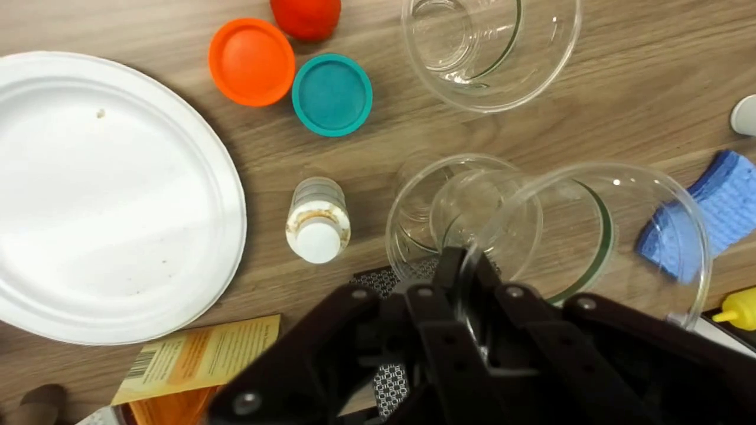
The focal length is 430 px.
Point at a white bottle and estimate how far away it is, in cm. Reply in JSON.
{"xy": [319, 229], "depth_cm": 25.8}
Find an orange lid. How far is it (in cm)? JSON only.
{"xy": [253, 66], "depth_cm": 26.4}
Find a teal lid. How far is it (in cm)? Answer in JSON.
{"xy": [332, 90], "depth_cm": 27.7}
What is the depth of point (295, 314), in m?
0.38
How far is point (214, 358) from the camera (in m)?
0.33
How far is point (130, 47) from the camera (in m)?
0.30
